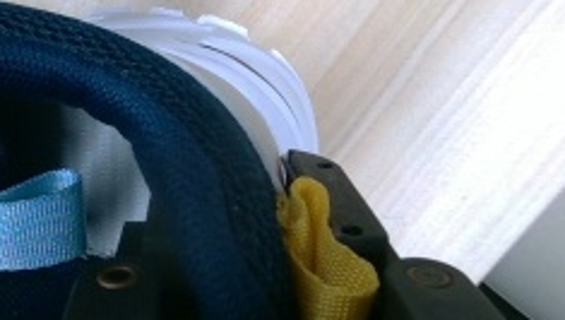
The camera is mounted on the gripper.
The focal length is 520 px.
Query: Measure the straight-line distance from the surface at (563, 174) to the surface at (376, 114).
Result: Somewhere around 8.1 cm.
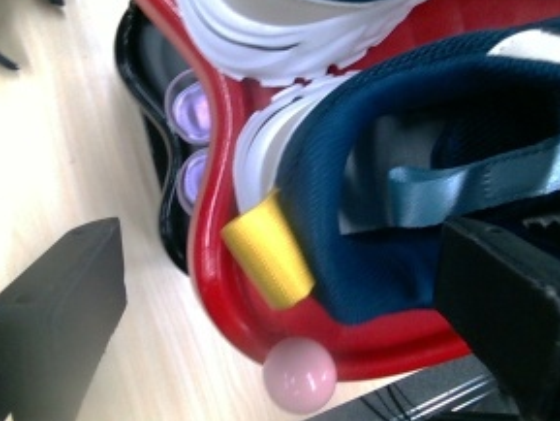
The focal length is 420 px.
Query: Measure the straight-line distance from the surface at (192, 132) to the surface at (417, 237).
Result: Somewhere around 27.0 cm.
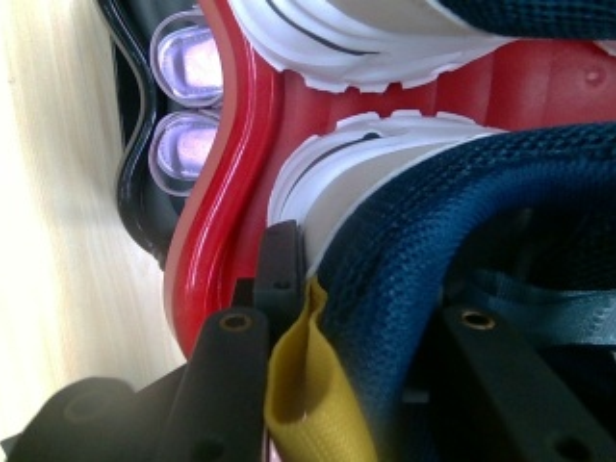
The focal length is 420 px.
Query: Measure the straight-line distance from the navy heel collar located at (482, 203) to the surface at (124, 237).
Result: Somewhere around 42.4 cm.
